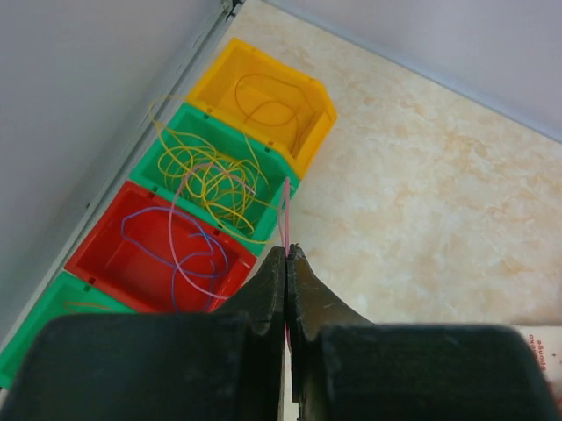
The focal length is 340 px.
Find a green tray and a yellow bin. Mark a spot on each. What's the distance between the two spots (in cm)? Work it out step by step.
Green tray: pixel (67, 289), depth ≈ 36.9 cm
Yellow bin: pixel (270, 101), depth ≈ 53.2 cm
Difference in the image plane ≈ 33.3 cm
Depth difference = 53.2 − 36.9 = 16.3 cm
Distance = √(difference in the image plane² + depth difference²) = √(33.3² + 16.3²) = 37.1 cm
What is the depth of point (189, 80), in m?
0.57
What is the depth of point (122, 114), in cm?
50.2
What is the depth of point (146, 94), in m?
0.53
